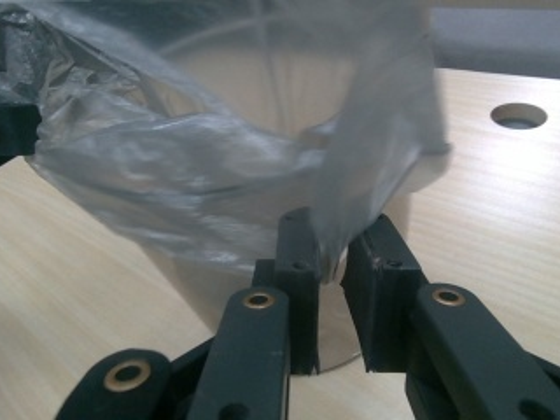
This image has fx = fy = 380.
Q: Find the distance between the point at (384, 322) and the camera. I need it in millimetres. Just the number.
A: 80
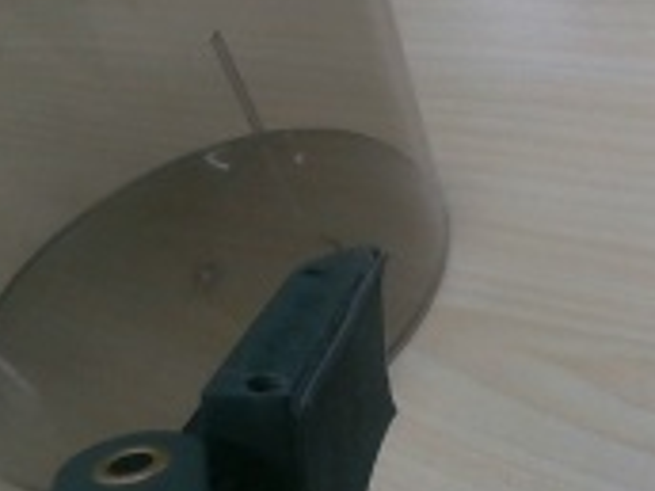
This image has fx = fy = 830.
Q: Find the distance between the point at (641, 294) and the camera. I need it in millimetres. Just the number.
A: 190
